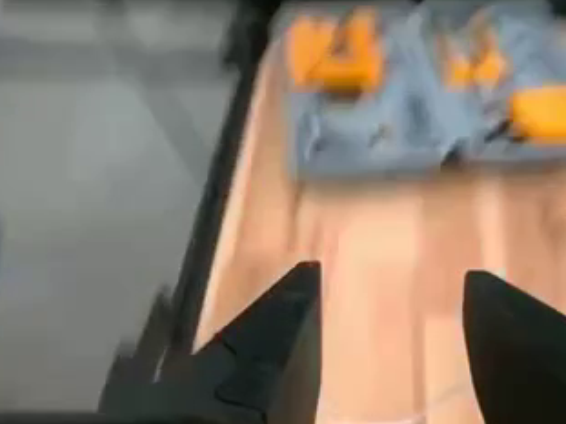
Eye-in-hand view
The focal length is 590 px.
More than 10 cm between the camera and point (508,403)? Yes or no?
No
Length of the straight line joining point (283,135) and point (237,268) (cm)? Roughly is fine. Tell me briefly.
Straight-line distance, point (283,135) to point (237,268): 13 cm.
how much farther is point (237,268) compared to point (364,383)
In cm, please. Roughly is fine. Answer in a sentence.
The distance from the camera to point (237,268) minus the distance to point (364,383) comes out to 5 cm.
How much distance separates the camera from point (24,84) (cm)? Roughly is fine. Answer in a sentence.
From where the picture was taken, point (24,84) is about 173 cm away.
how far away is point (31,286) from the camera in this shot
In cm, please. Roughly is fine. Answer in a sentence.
Point (31,286) is at a depth of 132 cm.
